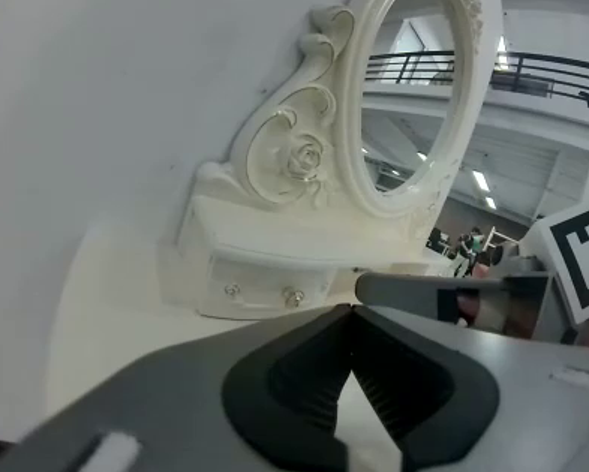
Question: Do you think the surface at (382, 194) or the small drawer seen at (263, 285) is closer to the camera? Answer in a sentence.
Answer: The small drawer seen at (263, 285) is the nearer one.

Question: Do you think the surface at (273, 271) or the surface at (475, 180) is closer to the camera? Answer in a sentence.
Answer: The surface at (273, 271) is the nearer one.

Question: Do you think the surface at (520, 65) or the surface at (436, 36) is closer to the camera? Answer in a sentence.
Answer: The surface at (520, 65) is the nearer one.

Question: Do you think the surface at (343, 258) or the surface at (393, 107) is closer to the camera? Answer in a sentence.
Answer: The surface at (343, 258) is the nearer one.

Question: how far apart the surface at (436, 36) and the small drawer seen at (263, 285)
In cm, please. Tell me briefly.
Answer: Roughly 510.9 centimeters.

Question: How far is the surface at (343, 258) from the surface at (273, 271) (cm)? Tell me briefly.
Answer: About 9.3 centimeters.

